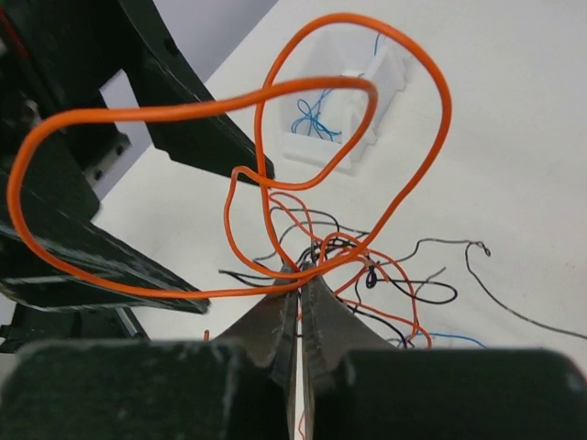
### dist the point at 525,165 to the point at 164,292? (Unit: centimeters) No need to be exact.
39 cm

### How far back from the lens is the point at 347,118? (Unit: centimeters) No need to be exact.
45 cm

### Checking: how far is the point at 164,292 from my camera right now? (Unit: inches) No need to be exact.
6 in

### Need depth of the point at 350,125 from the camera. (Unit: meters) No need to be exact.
0.45 m

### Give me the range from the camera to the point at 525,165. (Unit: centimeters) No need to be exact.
41 cm

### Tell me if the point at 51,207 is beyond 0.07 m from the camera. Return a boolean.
true

